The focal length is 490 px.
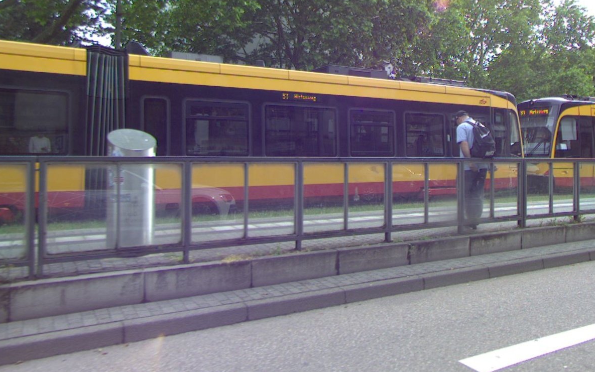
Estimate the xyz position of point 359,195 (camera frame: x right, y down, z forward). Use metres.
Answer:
(1.78, 0.24, 14.13)

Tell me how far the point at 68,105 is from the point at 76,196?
2.97 meters

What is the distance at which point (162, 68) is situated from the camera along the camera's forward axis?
10194 mm

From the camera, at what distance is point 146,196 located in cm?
475

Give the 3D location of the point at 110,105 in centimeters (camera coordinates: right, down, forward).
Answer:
(-367, -153, 985)

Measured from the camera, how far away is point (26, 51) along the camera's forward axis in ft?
29.8

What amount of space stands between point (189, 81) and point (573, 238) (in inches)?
302

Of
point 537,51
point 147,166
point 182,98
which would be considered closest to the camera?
point 147,166

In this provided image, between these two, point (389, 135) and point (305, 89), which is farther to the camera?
point (389, 135)

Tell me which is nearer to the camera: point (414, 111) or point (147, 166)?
point (147, 166)

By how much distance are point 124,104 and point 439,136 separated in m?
8.44

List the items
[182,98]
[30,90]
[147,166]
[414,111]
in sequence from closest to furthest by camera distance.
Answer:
1. [147,166]
2. [182,98]
3. [30,90]
4. [414,111]

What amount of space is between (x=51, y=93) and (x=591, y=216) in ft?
36.6

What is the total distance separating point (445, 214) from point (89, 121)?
6.83m

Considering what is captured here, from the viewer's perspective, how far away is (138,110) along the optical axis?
10.1 meters

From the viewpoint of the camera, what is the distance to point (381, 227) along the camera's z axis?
5.85 meters

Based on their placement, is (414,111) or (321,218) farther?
(414,111)

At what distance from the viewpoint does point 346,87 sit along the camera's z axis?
12.3m

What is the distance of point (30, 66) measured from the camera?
9152 millimetres

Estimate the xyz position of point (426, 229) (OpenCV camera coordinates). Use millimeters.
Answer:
(1598, 516, 6102)

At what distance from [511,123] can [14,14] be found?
27974 millimetres

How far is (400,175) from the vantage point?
1325cm

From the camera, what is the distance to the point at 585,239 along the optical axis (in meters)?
6.88
